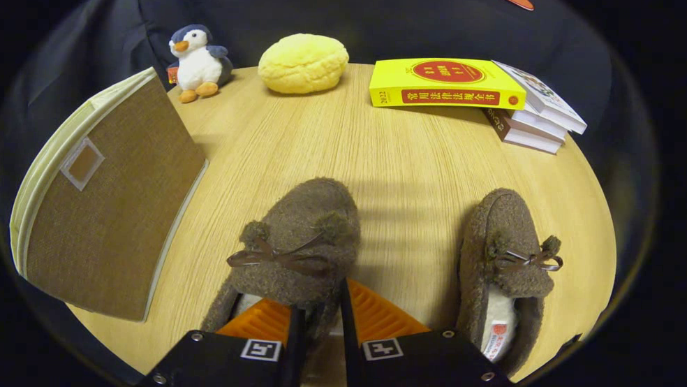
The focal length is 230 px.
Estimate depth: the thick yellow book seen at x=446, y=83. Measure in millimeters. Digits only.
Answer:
279
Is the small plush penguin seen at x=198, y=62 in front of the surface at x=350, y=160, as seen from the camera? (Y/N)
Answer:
N
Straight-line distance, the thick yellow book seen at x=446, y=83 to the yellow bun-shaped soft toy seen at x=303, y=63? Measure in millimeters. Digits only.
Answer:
225
